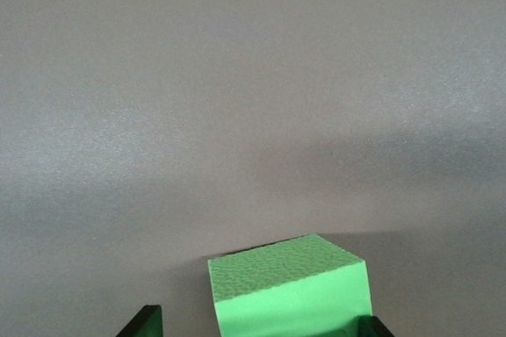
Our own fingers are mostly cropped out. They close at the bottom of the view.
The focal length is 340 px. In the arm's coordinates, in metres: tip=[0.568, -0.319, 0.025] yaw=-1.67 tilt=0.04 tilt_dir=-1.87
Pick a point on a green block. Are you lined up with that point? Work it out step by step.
Green block: pixel (292, 298)
Spot straight below the gripper: (262, 325)
Gap right in the image ≈ 0.012 m
Gap up in the image ≈ 0.026 m
Image right, in the arm's axes = (cos(yaw), sin(yaw)) = (cos(-1.67), sin(-1.67)) = (-0.099, -0.995)
Image up, in the arm's axes = (-sin(yaw), cos(yaw)) = (0.995, -0.099)
Move = gap right · image right + gap up · image up = 0.012 · (-0.099, -0.995) + 0.026 · (0.995, -0.099) = (0.025, -0.015) m
Target = tip + move = (0.568, -0.319) + (0.025, -0.015) = (0.593, -0.334) m
Length of the move = √(0.025² + (-0.015)²) = 0.029 m
Lined up (within 0.02 m)? 0.029 ≥ 0.02, so no
